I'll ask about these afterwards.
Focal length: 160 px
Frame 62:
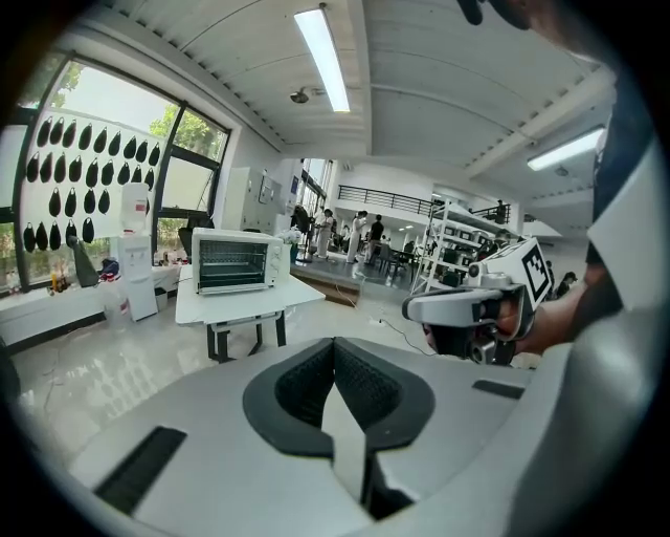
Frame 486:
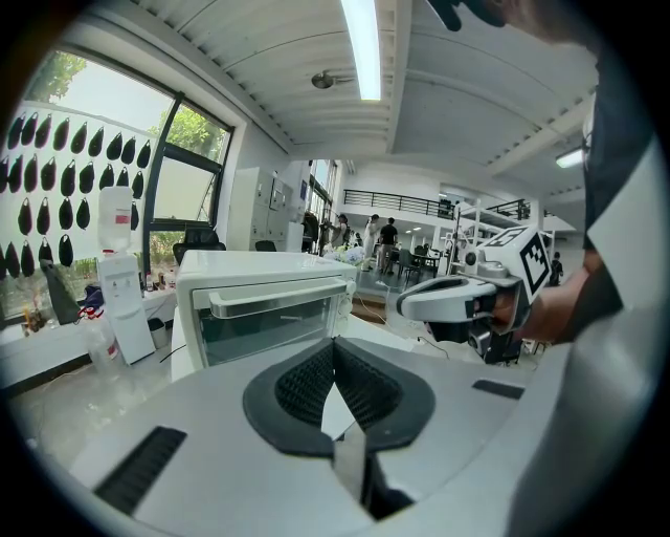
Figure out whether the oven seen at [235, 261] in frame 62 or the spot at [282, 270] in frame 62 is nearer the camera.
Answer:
the oven seen at [235, 261] in frame 62
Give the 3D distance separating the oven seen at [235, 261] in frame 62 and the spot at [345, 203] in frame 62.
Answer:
roughly 530 cm
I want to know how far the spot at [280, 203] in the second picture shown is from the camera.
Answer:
roughly 221 cm
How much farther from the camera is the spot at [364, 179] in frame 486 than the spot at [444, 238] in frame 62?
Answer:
276 cm
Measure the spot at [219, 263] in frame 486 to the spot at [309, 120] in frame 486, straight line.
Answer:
roughly 282 cm
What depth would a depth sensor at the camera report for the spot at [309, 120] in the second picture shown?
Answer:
roughly 198 cm
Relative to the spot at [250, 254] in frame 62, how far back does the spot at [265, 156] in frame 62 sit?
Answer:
roughly 191 cm
